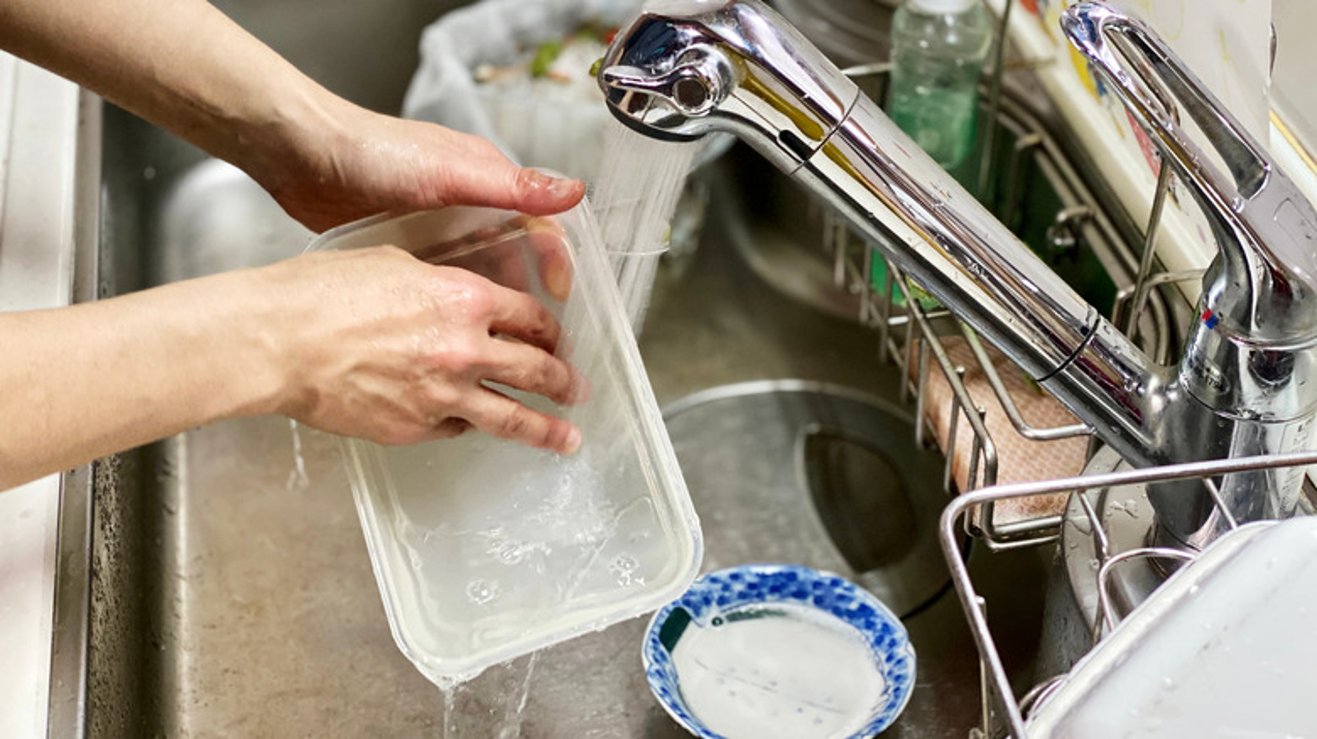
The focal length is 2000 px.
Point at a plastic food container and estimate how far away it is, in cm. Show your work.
Location: (519, 503)
Edges: (522, 652), (532, 220)
Apparent span = sqrt((532 - 522)**2 + (652 - 220)**2) = 432 px
Actual span ~ 18.7 cm
Depth = focal length * actual span / apparent span = 2000 * 18.7 / 432 = 86.6 cm
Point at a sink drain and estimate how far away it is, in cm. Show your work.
Location: (812, 486)
Edges: (667, 412), (937, 547)
Apparent span = sqrt((937 - 667)**2 + (547 - 412)**2) = 302 px
Actual span ~ 16.3 cm
Depth = focal length * actual span / apparent span = 2000 * 16.3 / 302 = 107.9 cm
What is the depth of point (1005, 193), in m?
1.06
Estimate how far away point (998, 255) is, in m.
0.76
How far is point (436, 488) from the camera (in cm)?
88.1
